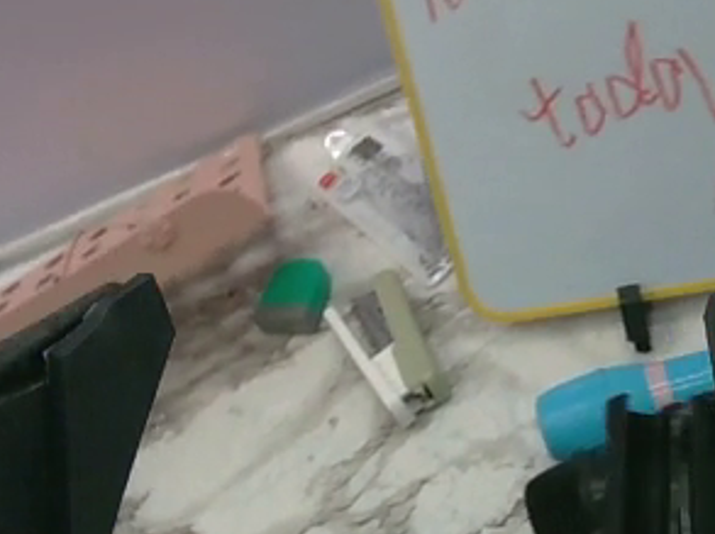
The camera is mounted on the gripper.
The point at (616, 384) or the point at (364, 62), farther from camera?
The point at (364, 62)
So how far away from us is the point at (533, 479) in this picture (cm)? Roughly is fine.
49 cm
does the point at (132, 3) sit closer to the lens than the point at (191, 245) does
No
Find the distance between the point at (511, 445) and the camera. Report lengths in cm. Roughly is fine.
54 cm
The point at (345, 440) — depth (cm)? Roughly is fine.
60 cm
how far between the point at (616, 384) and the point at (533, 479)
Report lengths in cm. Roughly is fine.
6 cm
